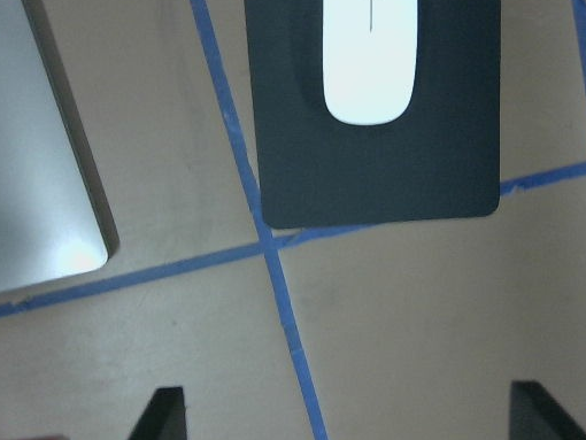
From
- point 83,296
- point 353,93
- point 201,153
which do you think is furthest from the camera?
point 83,296

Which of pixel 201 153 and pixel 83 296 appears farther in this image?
pixel 83 296

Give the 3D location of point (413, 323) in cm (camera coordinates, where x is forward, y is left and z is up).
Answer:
(39.4, -8.8, -7.6)

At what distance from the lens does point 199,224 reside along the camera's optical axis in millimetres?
377

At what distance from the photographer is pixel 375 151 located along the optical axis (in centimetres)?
36.4

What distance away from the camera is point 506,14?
0.341 meters

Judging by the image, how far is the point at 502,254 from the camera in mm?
380

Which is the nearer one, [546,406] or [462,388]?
[546,406]

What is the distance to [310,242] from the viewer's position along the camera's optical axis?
0.380 m

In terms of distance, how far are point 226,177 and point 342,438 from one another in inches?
8.70

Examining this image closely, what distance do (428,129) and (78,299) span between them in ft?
0.905

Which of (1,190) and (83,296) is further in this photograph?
(83,296)

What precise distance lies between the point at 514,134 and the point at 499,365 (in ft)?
0.567

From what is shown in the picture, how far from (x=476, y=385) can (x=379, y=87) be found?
0.775ft

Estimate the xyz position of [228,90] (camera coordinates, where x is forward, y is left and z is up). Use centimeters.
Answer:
(35.5, 4.3, 8.7)

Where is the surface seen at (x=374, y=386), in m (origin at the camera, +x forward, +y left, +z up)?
(0.407, -0.061, -0.126)

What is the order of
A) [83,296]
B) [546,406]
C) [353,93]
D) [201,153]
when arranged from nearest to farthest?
[546,406]
[353,93]
[201,153]
[83,296]

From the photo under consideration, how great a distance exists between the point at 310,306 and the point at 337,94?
0.153 metres

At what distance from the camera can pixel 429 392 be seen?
40.8 cm

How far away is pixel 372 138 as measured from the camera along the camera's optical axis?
36.2 cm

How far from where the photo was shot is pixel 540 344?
39.7 cm

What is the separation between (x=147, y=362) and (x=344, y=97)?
241 mm

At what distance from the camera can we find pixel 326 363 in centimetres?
40.3
